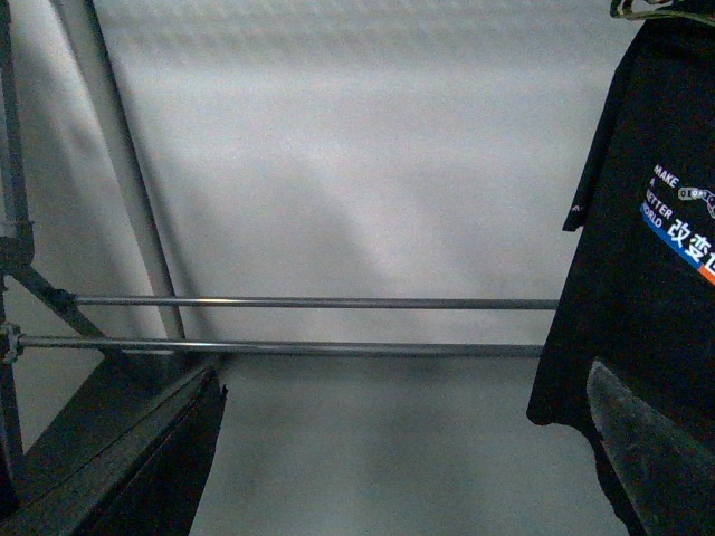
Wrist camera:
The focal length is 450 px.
Measured in 3D, the distance from pixel (658, 88) to the black T-shirt @ (636, 278) is 10 inches.
From the viewpoint of this photo, the black T-shirt @ (636, 278) is 26 inches away.
The segment joining pixel (8, 252) and pixel (106, 80) has a length of 22 inches.
Of the two, pixel (106, 80) and pixel (194, 481), the farther is pixel (106, 80).
Pixel (658, 88) is at a depth of 23 inches.
Of the two, pixel (8, 252) and pixel (635, 124), the one nearest the camera is pixel (635, 124).
In the real scene, pixel (194, 481) and pixel (635, 124) are separated by 28 inches, point to point.
The actual distance between pixel (83, 145) and pixel (175, 28) is close to 17 inches.
